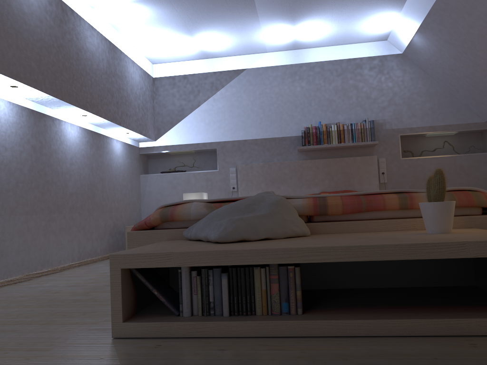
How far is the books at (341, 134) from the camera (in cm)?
496.3
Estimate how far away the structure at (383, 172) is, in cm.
497.6
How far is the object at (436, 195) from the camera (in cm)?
180.0
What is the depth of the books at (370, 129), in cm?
492.5
